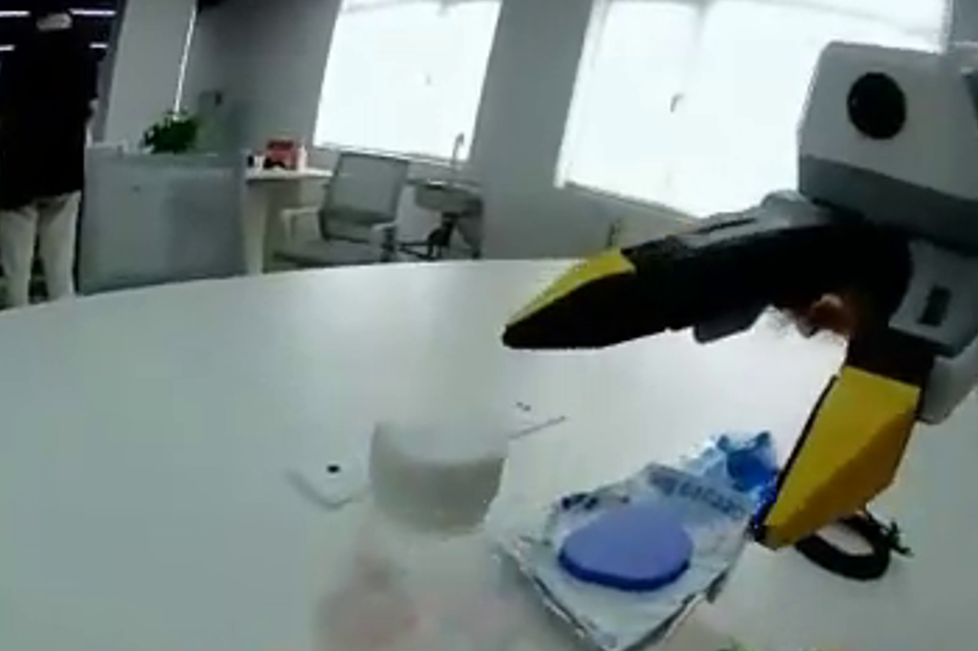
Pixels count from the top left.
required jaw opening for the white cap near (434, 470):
31 millimetres.
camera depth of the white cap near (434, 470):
129 millimetres.
